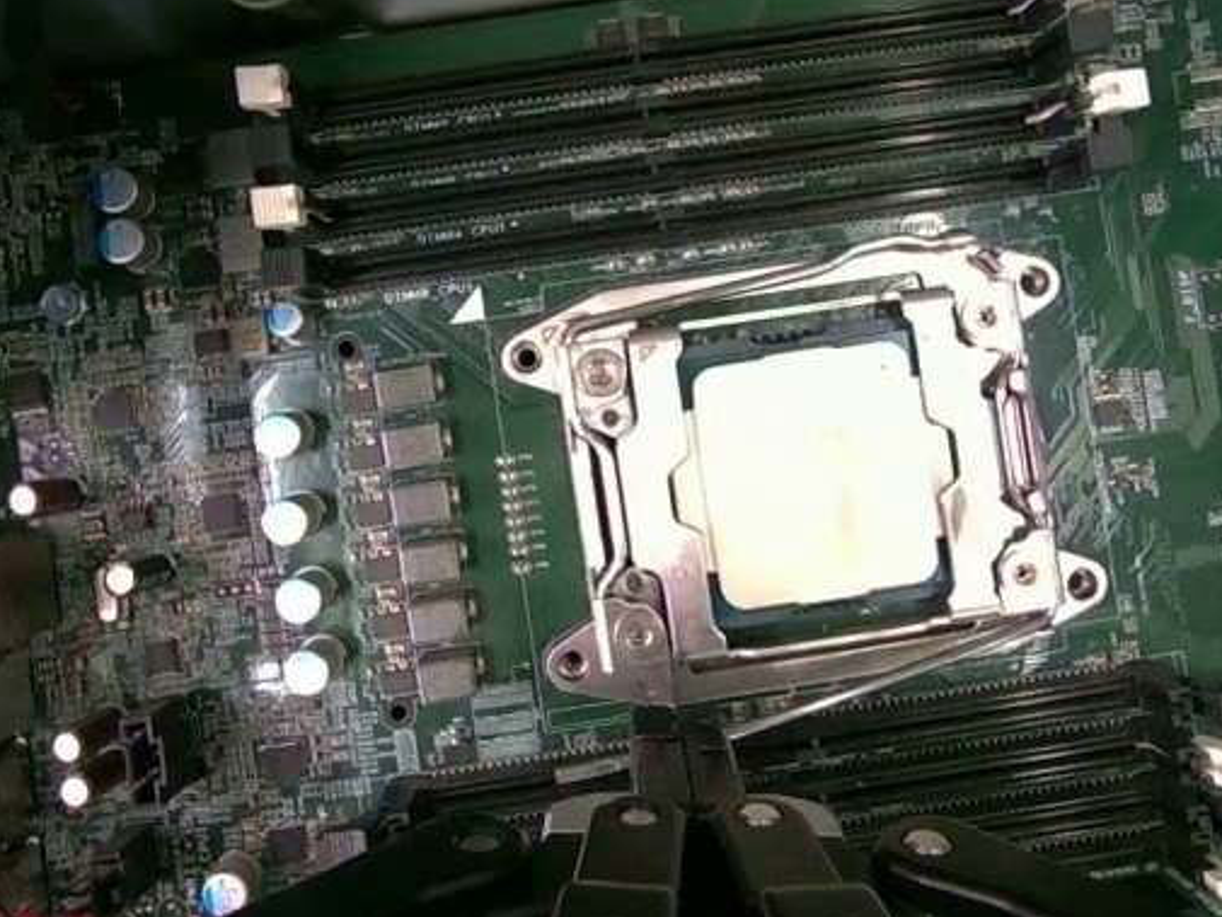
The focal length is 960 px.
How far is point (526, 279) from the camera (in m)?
0.174
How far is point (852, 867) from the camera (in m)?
0.096
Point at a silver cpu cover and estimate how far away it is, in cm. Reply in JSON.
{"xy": [807, 439], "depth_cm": 16.6}
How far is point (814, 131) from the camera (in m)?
0.175
